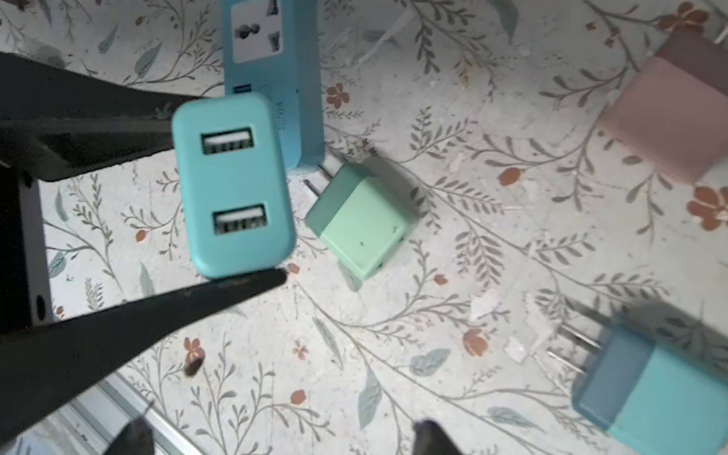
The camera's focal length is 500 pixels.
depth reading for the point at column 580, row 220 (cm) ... 25
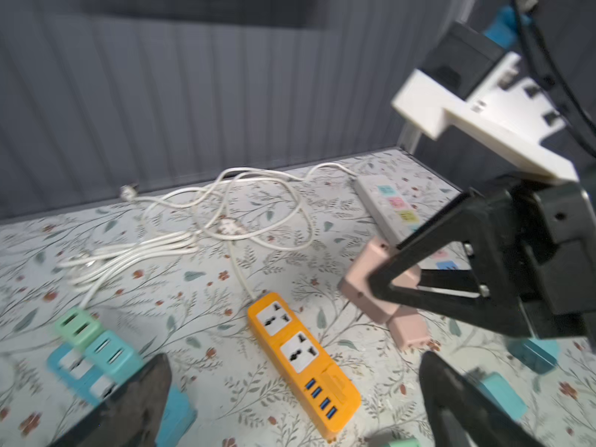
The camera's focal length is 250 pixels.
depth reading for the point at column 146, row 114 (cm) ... 46
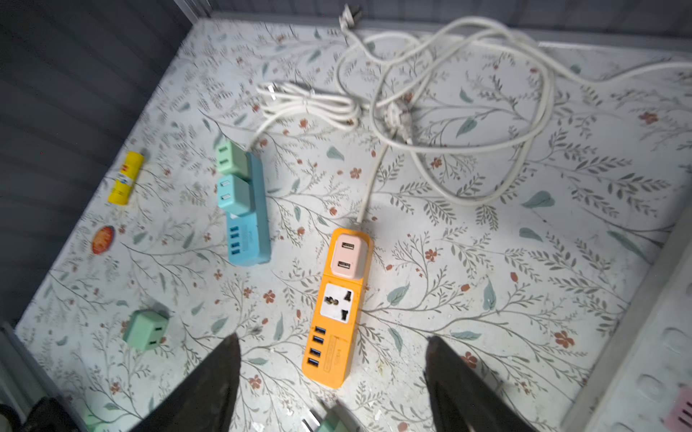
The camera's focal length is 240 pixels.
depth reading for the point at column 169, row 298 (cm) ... 38
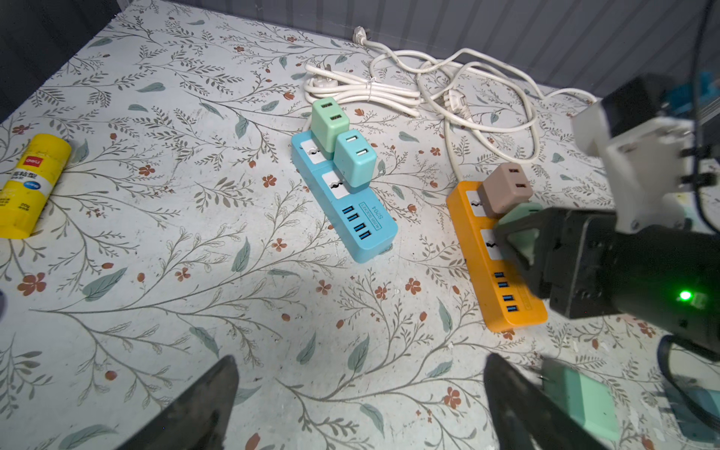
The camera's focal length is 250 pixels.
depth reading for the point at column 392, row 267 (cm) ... 27
